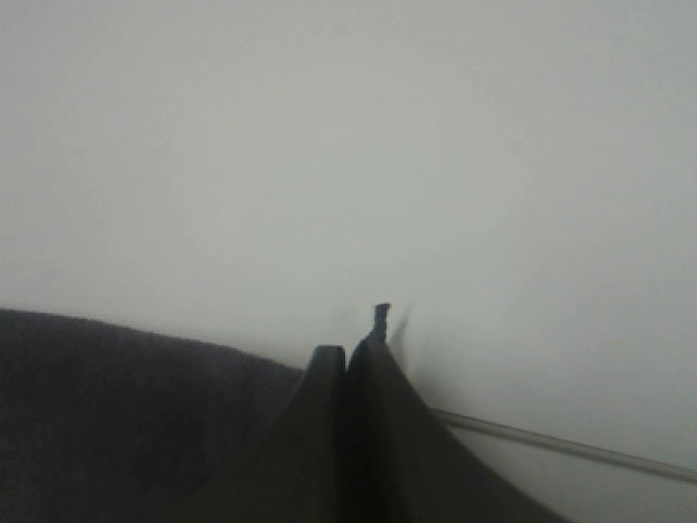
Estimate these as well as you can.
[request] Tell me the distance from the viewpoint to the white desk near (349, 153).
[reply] 18.0 centimetres
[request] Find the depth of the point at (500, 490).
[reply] 6.9 centimetres
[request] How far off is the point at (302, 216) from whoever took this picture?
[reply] 16.7 centimetres
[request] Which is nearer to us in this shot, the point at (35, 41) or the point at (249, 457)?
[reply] The point at (249, 457)
